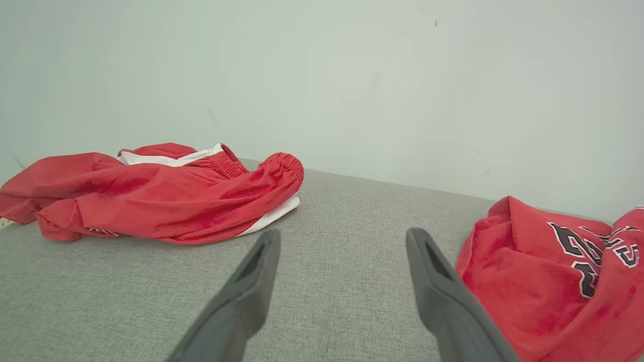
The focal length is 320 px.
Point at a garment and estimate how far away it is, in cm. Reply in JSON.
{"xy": [173, 193], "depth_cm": 27.3}
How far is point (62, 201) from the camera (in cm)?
26.1
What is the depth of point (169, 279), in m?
0.24
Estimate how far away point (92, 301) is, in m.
0.21
